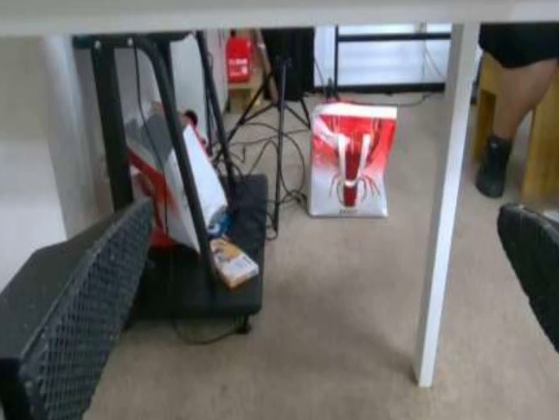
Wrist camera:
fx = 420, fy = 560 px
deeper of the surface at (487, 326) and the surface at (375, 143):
surface at (375, 143)
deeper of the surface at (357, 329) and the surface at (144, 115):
surface at (144, 115)
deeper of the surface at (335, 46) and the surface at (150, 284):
surface at (335, 46)
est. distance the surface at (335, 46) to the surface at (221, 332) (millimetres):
1997
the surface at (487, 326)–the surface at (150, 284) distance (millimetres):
910
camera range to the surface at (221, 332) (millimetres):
1133
